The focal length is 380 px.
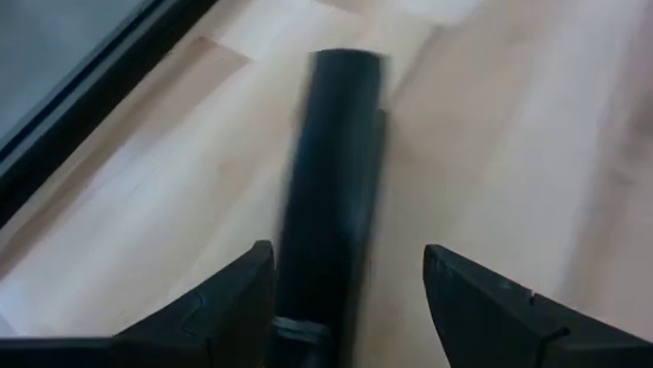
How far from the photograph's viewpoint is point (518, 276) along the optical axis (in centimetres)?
18.8

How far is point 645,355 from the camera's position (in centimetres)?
4.3

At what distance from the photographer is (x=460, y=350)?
0.086 metres

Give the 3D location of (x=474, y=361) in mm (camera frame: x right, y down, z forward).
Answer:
(31, 37, 80)

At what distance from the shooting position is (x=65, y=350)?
34 mm

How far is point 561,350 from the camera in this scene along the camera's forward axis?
5.6cm

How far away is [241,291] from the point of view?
0.245 feet

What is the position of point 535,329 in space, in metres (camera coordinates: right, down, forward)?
(0.034, 0.023, 0.062)

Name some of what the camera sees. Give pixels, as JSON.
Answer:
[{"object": "black stapler", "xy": [330, 201]}]

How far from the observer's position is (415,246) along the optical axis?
0.660 ft

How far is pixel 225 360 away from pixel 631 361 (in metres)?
0.058

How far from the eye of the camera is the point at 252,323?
0.266ft
